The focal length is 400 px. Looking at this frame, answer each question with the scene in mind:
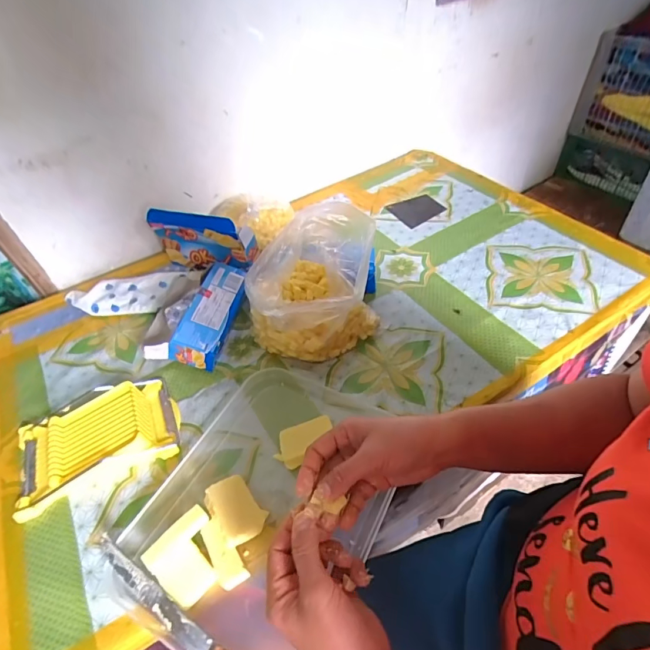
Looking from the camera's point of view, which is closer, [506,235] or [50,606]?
[50,606]

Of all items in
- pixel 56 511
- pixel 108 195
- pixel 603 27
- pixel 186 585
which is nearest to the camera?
pixel 186 585

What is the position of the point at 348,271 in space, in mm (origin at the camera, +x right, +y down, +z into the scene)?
(33, -75, 565)

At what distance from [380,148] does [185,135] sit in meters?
0.74

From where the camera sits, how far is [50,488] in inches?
18.56

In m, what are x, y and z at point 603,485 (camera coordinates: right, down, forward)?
(0.170, 0.098, 0.246)

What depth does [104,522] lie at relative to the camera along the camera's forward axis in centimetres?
46.6

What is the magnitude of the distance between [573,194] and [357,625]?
1.47 meters

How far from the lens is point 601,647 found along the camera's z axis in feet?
0.69

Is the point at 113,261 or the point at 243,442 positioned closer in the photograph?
the point at 243,442

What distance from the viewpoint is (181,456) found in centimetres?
51.5

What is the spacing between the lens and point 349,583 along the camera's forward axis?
336 millimetres

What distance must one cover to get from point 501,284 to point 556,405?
0.33 metres

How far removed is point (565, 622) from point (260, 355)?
1.492 ft

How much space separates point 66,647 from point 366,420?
0.36 metres

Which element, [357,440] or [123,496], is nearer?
[357,440]

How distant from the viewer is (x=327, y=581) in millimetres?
297

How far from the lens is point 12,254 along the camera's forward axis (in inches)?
27.53

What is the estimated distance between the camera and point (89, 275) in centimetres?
77.9

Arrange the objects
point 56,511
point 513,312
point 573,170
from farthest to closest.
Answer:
1. point 573,170
2. point 513,312
3. point 56,511

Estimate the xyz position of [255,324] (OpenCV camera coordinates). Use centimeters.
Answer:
(-10.2, 0.0, 59.3)

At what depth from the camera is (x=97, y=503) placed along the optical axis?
48.2 cm

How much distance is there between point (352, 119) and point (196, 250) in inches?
28.01
